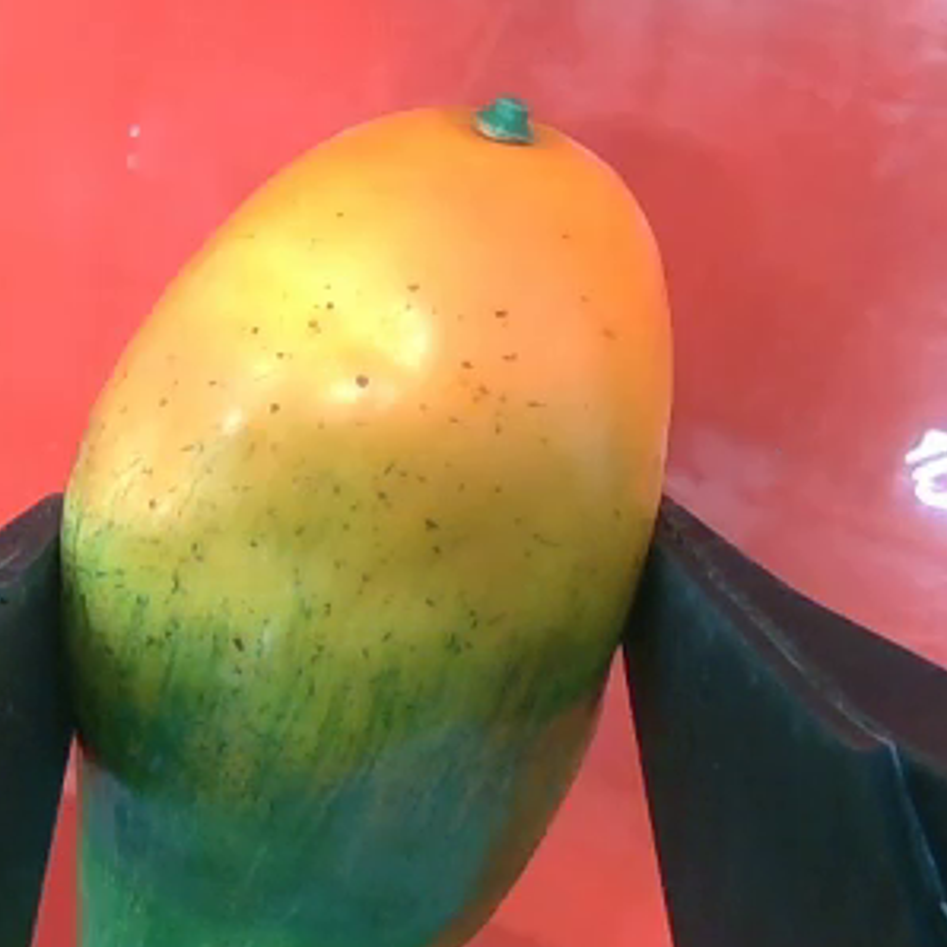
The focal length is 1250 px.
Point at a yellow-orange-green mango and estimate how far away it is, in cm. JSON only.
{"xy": [373, 471], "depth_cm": 10.9}
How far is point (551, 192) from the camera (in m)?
0.124
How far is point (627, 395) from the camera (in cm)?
11.9
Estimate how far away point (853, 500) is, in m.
0.205
